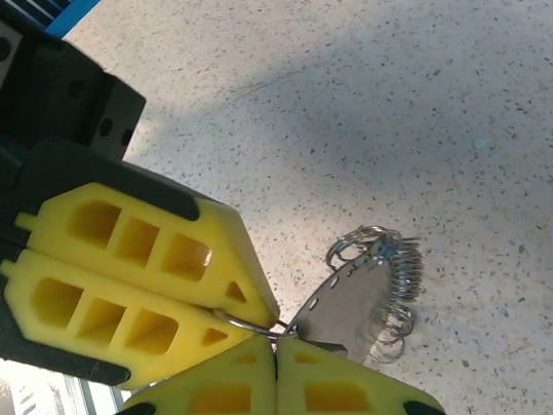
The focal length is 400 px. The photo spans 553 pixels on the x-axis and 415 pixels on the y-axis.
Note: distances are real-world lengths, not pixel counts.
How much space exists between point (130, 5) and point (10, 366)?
16.45 inches

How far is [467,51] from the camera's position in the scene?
0.935ft

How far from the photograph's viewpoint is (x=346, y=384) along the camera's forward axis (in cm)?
7.1

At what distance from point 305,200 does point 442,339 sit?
13.1 centimetres

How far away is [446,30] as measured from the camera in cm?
29.7

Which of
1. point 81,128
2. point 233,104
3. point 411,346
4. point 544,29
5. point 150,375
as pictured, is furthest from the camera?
point 233,104

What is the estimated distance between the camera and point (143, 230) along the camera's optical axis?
0.317 ft

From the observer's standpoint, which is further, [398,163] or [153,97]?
[153,97]

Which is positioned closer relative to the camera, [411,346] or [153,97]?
[411,346]

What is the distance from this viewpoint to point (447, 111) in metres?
0.278

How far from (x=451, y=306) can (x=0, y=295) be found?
231 millimetres

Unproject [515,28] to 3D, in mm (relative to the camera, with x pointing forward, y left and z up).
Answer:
(276, -164, 123)

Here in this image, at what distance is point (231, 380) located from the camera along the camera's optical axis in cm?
7.1

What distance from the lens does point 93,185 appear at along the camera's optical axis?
0.091 metres

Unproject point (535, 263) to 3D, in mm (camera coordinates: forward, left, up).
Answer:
(230, -149, -32)

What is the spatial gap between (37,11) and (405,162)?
558 millimetres

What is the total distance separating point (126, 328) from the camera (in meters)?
0.095
